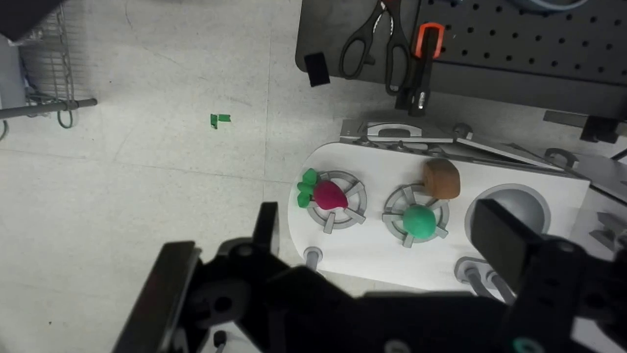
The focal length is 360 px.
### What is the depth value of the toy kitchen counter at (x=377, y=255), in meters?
~0.851 meters

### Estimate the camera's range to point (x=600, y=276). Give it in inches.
~4.4 inches

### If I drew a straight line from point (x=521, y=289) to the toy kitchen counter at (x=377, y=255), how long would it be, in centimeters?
~78.3 centimeters

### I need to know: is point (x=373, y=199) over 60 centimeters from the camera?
yes

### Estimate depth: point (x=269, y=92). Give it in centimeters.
~121.6 centimeters

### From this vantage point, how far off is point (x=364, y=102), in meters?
~1.185 meters

